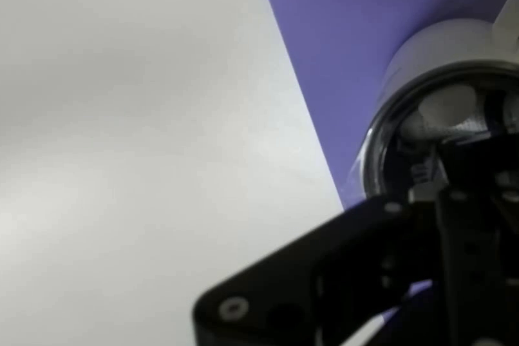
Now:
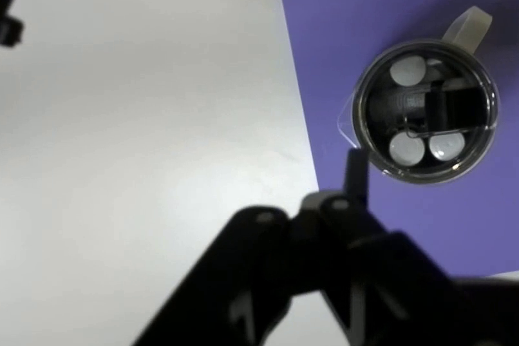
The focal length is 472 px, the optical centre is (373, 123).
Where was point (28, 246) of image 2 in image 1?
[36, 290]
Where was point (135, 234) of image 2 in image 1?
[145, 273]
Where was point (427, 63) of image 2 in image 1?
[479, 93]
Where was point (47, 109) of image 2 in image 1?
[9, 146]
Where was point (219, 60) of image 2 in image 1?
[194, 68]
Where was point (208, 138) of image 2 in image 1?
[202, 165]
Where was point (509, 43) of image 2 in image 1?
out of view
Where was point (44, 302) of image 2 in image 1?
[70, 341]
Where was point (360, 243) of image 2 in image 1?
on the gripper
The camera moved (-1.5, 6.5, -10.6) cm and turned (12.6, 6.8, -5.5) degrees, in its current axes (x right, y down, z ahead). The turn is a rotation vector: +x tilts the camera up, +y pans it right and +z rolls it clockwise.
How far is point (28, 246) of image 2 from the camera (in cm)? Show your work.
Same point in image 1: (36, 290)
Lens distortion: small
With the camera's turn undone = (36, 290) rotated by (-12.6, -6.8, 5.5) degrees = (-127, 400)
Parallax in x = -127 - 28 = -155 px
Pixels from centre = -127 - 373 = -500 px
Depth = (focal length · move right - pixels from centre · move ahead) / parallax = (472 · (-1.5) - (-500) · (-10.6)) / (-155) = (-708 - 5300) / (-155) = -6008 / (-155) = 38.8 cm
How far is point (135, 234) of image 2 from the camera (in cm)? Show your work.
Same point in image 1: (145, 273)
Lens distortion: small
With the camera's turn undone = (145, 273) rotated by (-12.6, -6.8, 5.5) degrees = (21, 384)
Parallax in y = 384 - 234 = 150 px
Pixels from centre = 384 - 123 = 261 px
Depth = (focal length · move down - pixels from centre · move ahead) / parallax = (472 · 6.5 - 261 · (-10.6)) / 150 = (3068 - (-2766.6)) / 150 = 5834.6 / 150 = 38.9 cm
